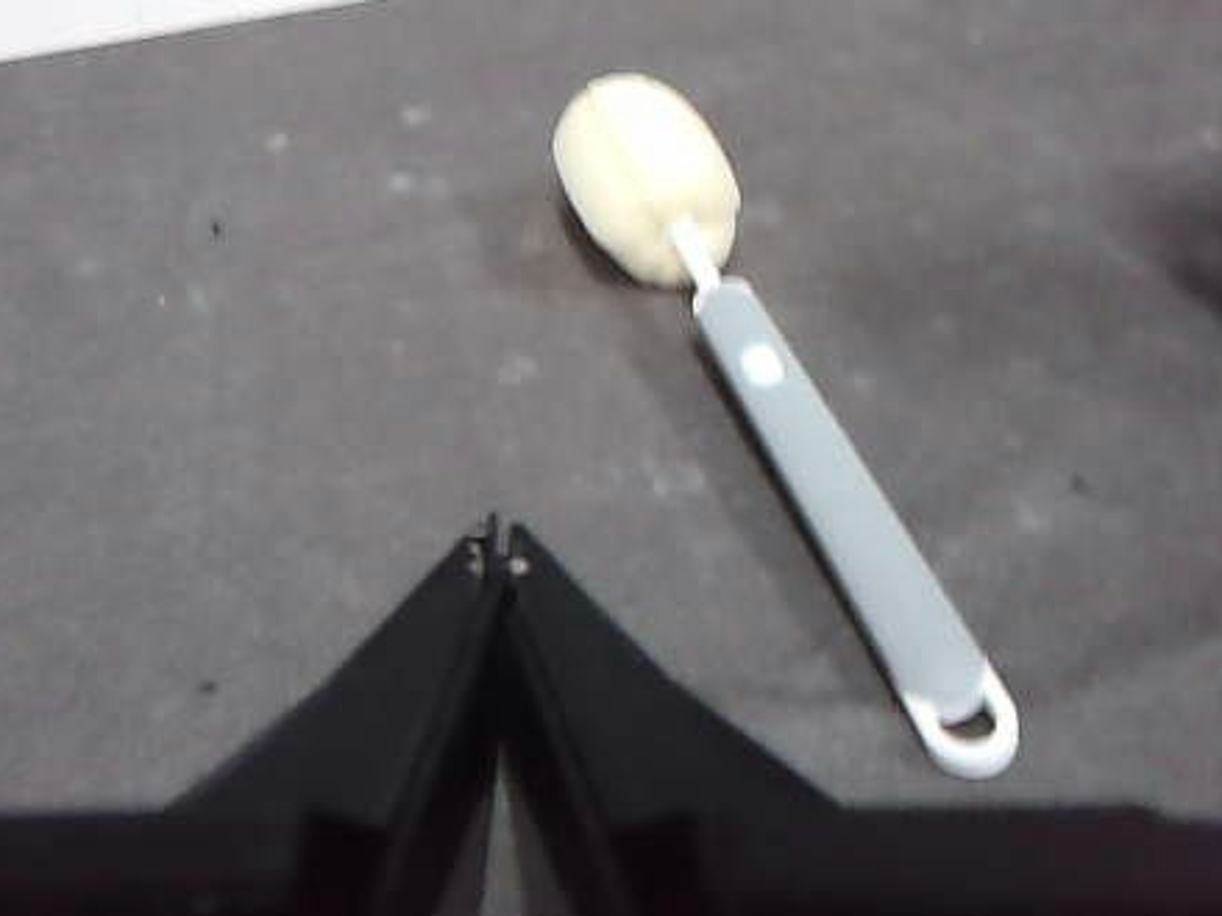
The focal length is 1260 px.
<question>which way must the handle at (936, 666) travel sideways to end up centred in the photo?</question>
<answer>left</answer>
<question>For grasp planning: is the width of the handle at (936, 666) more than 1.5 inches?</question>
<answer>no</answer>
